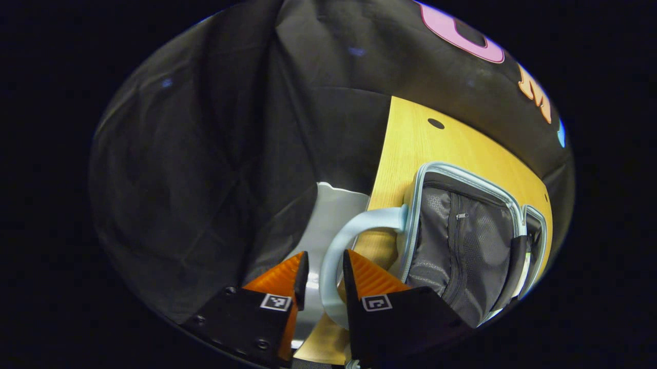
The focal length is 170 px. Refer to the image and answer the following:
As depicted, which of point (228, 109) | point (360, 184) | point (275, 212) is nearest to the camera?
point (228, 109)

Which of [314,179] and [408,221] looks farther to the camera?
[314,179]

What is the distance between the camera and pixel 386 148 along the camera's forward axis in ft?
0.911

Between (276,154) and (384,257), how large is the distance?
0.513 metres

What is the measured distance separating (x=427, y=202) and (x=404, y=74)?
46.5 centimetres

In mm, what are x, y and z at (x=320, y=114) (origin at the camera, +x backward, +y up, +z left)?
(-542, 308, 29)

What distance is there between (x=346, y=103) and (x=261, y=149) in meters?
0.336

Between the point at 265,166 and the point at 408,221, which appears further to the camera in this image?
the point at 265,166

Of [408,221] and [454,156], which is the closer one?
[408,221]

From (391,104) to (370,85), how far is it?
0.114 meters

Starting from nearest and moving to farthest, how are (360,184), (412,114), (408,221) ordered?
1. (408,221)
2. (412,114)
3. (360,184)

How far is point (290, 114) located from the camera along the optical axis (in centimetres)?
50.7

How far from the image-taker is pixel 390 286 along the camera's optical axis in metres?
0.074

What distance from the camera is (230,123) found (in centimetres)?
30.4

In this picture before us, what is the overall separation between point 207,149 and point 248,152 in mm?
153

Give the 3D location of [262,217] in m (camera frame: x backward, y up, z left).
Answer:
(-0.605, -0.131, 0.259)

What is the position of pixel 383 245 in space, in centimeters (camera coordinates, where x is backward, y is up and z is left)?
(-17.0, -7.4, -6.3)

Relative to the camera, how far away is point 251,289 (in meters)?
0.067

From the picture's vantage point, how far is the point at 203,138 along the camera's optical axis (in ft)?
0.800

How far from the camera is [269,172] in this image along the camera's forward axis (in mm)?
564

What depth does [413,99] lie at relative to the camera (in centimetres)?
41.8

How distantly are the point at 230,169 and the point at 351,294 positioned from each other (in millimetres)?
408

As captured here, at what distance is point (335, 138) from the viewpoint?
0.629 meters
